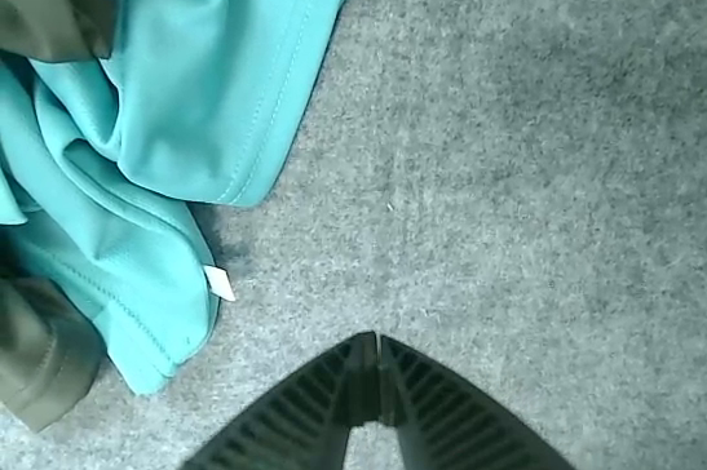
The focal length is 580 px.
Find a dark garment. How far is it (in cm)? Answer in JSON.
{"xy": [38, 366], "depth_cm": 21.5}
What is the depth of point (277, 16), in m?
0.20
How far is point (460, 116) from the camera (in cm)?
21.6
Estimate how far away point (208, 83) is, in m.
0.20
